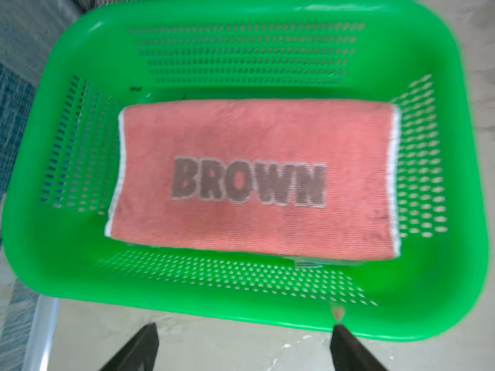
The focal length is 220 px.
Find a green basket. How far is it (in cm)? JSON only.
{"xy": [180, 302], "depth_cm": 15.9}
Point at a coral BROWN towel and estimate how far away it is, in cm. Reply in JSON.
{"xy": [255, 177], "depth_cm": 20.9}
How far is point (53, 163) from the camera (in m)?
0.21
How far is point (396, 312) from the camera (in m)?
0.15
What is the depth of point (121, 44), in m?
0.25
